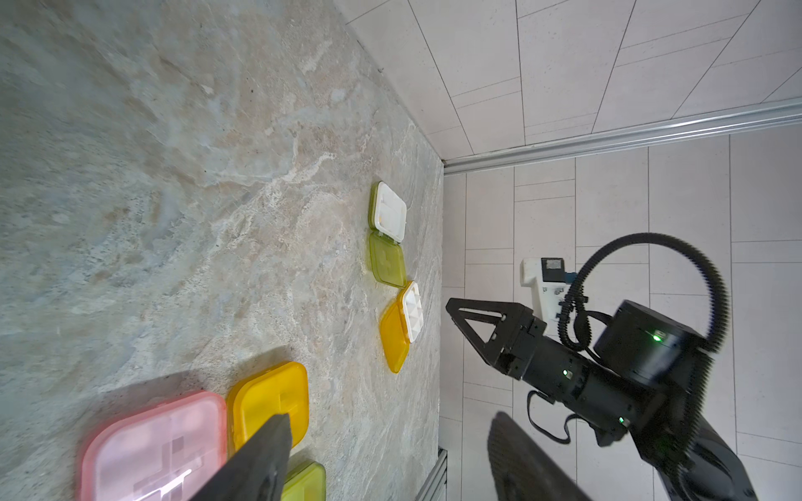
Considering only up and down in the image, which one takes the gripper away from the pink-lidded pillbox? Up
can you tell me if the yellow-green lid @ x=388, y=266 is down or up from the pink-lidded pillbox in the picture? Up
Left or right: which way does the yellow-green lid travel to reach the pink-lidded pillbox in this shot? Left
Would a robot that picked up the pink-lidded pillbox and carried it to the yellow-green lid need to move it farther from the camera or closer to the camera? Farther
